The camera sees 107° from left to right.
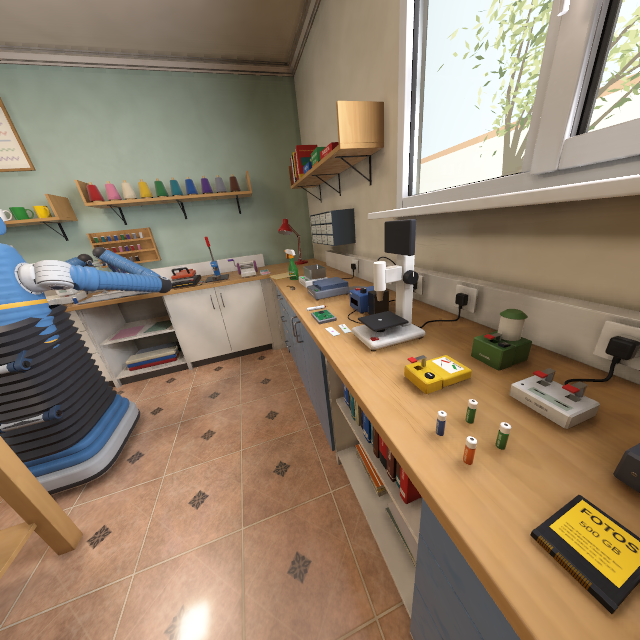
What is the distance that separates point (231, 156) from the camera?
2240 millimetres

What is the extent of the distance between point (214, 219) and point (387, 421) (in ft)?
8.353

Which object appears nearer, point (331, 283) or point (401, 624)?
point (401, 624)

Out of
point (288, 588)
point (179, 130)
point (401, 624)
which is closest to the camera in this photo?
point (401, 624)

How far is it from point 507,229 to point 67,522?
2004mm

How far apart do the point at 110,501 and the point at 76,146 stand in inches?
102.02

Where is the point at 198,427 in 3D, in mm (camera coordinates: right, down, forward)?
(-805, 712, 1562)

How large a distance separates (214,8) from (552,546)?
2.753 metres

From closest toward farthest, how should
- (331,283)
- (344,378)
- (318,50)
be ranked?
(344,378)
(331,283)
(318,50)

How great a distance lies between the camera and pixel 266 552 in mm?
921

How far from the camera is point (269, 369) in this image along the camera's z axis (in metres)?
2.114

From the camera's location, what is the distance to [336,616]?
754 millimetres

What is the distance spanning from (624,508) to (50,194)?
3126mm

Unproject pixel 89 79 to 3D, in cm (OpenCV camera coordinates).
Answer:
(-176.9, -184.6, 181.0)

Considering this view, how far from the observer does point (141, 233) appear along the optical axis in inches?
86.58

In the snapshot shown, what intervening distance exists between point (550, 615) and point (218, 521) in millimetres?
1206

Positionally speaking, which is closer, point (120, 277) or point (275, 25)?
point (120, 277)

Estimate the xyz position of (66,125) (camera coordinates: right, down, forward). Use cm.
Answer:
(-199.2, -152.8, 185.3)

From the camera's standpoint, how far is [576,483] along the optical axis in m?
0.339

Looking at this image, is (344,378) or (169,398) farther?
(169,398)

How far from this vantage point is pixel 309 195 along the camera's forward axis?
2484mm

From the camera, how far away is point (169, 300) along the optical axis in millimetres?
1975

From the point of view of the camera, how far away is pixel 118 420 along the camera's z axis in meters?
1.464
